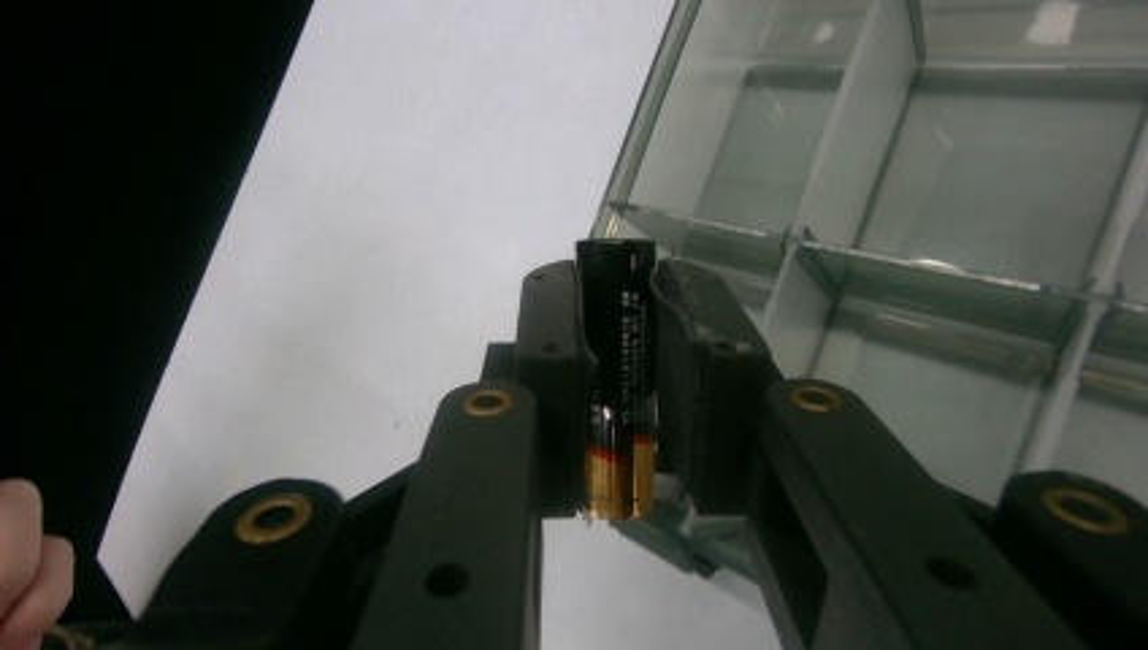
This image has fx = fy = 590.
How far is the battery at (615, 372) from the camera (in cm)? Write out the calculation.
Real size: about 4.4 cm
Edge pixels: (615, 239), (615, 518)
Size in the image = 518 - 239 = 279 px
Depth = focal length * real size / size in the image = 590 * 4.4 / 279 = 9.3 cm
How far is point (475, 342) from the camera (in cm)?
21.8
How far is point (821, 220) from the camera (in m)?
0.127
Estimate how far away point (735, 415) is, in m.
0.074
